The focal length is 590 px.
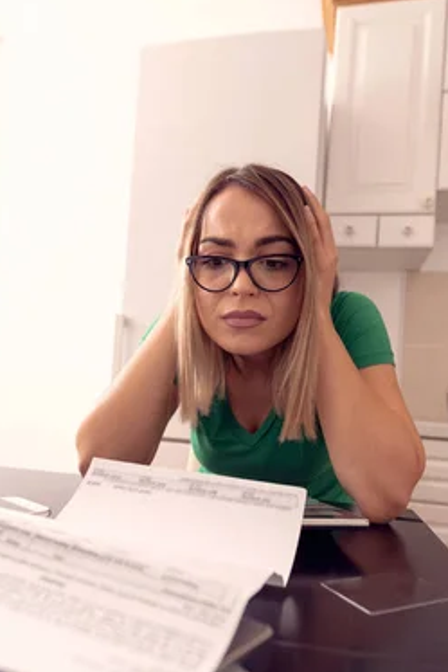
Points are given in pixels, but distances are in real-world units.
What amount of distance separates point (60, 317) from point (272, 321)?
7.21 feet

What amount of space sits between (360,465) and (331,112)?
1729 millimetres

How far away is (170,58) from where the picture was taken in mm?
2034

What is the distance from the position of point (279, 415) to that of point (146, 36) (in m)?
2.53

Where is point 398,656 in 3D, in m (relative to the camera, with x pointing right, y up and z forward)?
(0.09, -0.17, 0.31)

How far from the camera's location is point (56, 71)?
3099 millimetres

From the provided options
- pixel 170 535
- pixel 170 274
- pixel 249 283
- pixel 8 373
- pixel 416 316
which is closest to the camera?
pixel 170 535

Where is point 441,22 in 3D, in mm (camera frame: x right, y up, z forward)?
(749, 1073, 2088)

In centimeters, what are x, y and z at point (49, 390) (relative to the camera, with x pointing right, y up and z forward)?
(-87, -27, 290)

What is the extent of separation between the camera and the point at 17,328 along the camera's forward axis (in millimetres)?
2976

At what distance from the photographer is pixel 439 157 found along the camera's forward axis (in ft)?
6.75

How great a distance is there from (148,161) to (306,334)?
134 cm

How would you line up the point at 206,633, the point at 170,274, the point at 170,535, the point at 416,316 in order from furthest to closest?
the point at 416,316
the point at 170,274
the point at 170,535
the point at 206,633

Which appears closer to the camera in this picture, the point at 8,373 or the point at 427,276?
the point at 427,276

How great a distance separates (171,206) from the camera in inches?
78.4

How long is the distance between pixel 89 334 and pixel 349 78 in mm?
1599

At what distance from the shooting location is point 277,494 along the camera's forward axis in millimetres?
532

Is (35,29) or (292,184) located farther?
(35,29)

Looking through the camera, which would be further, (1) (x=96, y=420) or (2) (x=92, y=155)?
(2) (x=92, y=155)

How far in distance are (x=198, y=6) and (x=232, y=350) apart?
86.3 inches

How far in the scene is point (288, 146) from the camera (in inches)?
76.6

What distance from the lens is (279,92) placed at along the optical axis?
6.39 ft

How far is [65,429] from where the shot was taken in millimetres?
2840
